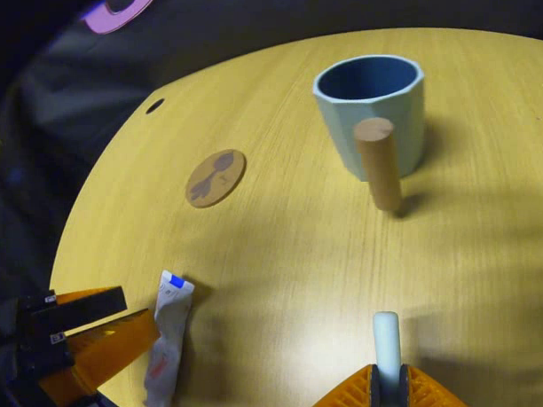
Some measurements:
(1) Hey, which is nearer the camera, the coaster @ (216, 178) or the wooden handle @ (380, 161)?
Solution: the wooden handle
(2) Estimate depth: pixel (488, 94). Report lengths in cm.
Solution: 25.0 centimeters
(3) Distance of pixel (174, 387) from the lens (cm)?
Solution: 21.6 centimeters
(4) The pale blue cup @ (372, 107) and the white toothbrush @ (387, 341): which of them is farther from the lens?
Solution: the pale blue cup
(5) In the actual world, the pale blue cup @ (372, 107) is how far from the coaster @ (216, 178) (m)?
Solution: 0.220 meters
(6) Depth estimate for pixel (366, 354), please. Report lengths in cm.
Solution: 16.7 centimeters
